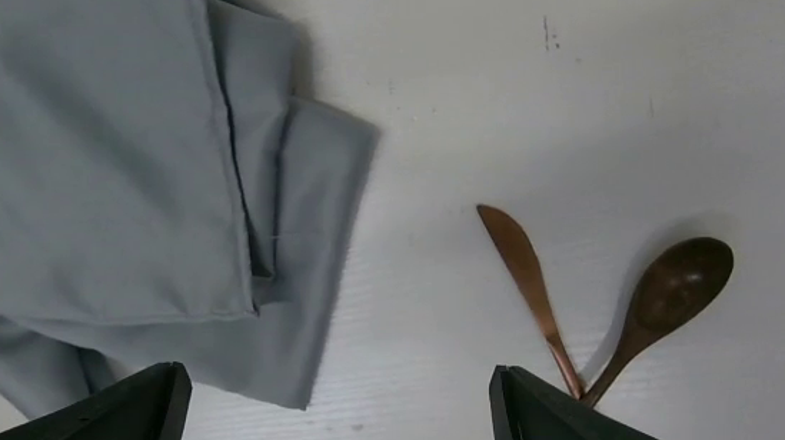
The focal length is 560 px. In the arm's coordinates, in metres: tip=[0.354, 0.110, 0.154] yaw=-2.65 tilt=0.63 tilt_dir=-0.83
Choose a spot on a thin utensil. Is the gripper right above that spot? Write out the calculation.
Thin utensil: pixel (691, 273)
Going straight down, the gripper lands at: (398, 273)
Offset right in the picture: about 0.130 m
Offset up in the picture: about 0.008 m
Picture right, in the arm's axes = (cos(yaw), sin(yaw)) = (cos(-2.65), sin(-2.65)) = (-0.882, -0.472)
Picture up, in the arm's axes = (-sin(yaw), cos(yaw)) = (0.472, -0.882)
Move = offset right * picture right + offset up * picture up = 0.130 * (-0.882, -0.472) + 0.008 * (0.472, -0.882) = (-0.111, -0.068) m
New position = tip + move = (0.354, 0.110) + (-0.111, -0.068) = (0.243, 0.042) m
Distance to move = sqrt((-0.111)^2 + (-0.068)^2) = 0.130 m
Lined up (within 0.02 m)? 0.130 >= 0.02, so no
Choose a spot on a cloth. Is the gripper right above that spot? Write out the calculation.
Cloth: pixel (119, 189)
Going straight down, the gripper lands at: (398, 273)
Offset right in the picture: about -0.126 m
Offset up in the picture: about 0.042 m
Picture right, in the arm's axes = (cos(yaw), sin(yaw)) = (cos(-2.65), sin(-2.65)) = (-0.882, -0.472)
Picture up, in the arm's axes = (-sin(yaw), cos(yaw)) = (0.472, -0.882)
Move = offset right * picture right + offset up * picture up = -0.126 * (-0.882, -0.472) + 0.042 * (0.472, -0.882) = (0.131, 0.022) m
New position = tip + move = (0.354, 0.110) + (0.131, 0.022) = (0.485, 0.132) m
Distance to move = sqrt(0.131^2 + 0.022^2) = 0.133 m
Lined up (within 0.02 m)? 0.133 >= 0.02, so no
